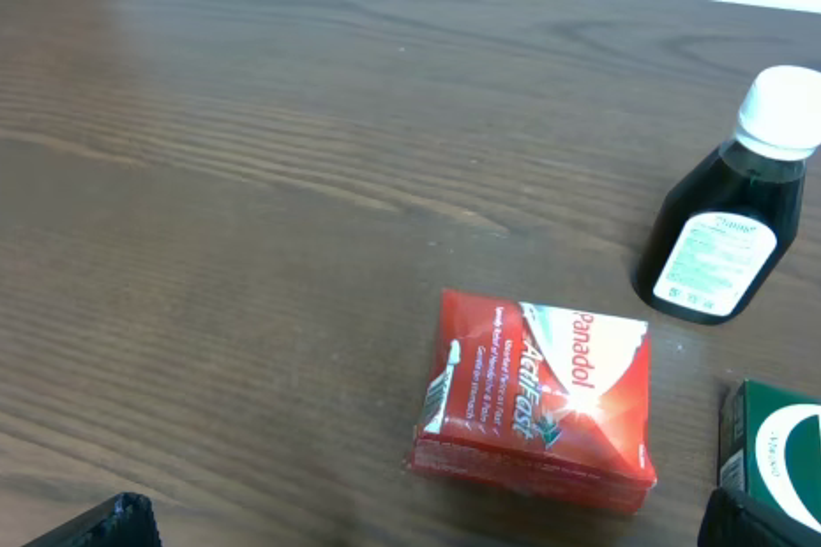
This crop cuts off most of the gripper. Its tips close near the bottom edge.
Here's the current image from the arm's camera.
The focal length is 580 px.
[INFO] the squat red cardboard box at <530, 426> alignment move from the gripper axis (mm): 41 to the right and 50 down
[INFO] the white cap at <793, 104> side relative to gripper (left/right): right
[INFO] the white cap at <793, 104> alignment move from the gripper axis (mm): 131 to the right and 52 up
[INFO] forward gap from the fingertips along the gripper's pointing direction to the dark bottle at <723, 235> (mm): 152
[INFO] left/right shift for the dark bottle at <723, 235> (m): 0.125 to the right
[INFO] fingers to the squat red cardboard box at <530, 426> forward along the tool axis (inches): 3.7
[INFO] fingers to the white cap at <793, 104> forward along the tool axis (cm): 13.9
